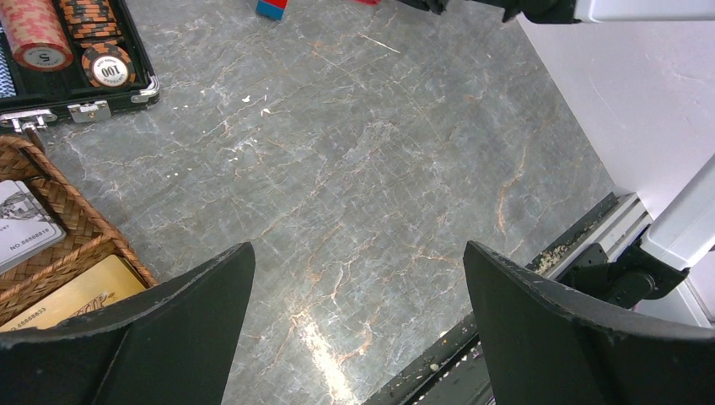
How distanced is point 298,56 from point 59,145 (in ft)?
0.891

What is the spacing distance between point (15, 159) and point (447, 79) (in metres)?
0.525

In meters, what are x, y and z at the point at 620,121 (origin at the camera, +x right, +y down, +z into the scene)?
(0.489, -0.156, 0.687)

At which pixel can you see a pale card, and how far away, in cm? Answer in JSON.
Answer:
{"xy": [20, 224], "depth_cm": 27.4}

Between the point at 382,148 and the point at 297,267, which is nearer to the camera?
the point at 297,267

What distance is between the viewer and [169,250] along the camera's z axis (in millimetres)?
336

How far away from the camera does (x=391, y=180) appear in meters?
0.470

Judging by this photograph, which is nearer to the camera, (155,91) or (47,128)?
(47,128)

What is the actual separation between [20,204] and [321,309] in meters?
0.265

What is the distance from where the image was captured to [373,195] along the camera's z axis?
1.480 ft

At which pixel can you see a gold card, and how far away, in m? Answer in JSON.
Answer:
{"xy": [75, 296], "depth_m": 0.274}

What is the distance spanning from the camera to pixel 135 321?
2.85 inches

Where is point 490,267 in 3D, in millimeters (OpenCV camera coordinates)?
(41, 20, 118)

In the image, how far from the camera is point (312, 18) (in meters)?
0.494

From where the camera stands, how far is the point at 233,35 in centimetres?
43.3

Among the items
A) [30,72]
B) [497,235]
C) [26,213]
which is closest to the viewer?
[26,213]

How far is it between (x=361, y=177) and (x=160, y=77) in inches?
9.58

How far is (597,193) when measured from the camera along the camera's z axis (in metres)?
0.669

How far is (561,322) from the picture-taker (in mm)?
77
